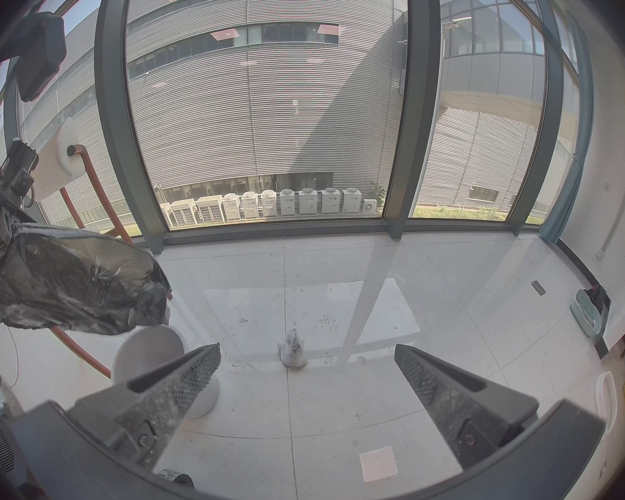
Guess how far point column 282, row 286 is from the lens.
Approximately 0.745 metres.
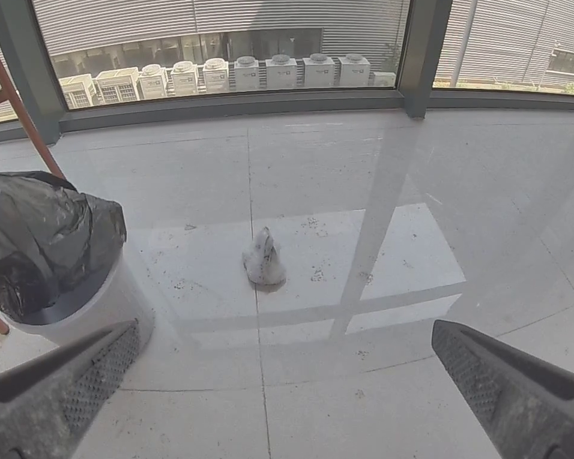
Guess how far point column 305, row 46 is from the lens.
Approximately 1.015 metres.
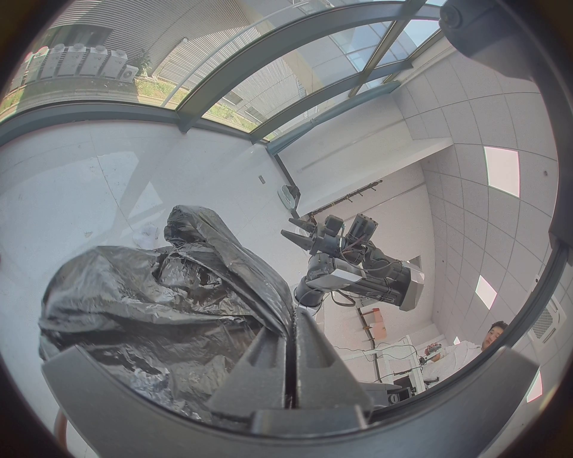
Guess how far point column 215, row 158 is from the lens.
Approximately 1.130 metres.
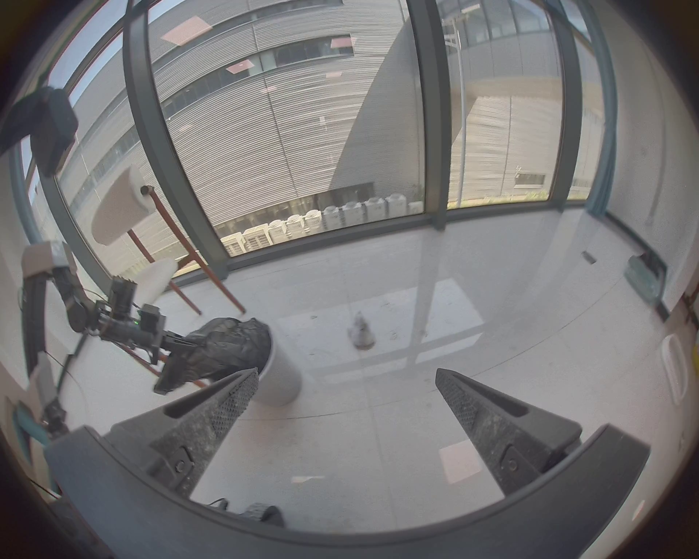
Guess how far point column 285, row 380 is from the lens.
Approximately 0.483 metres.
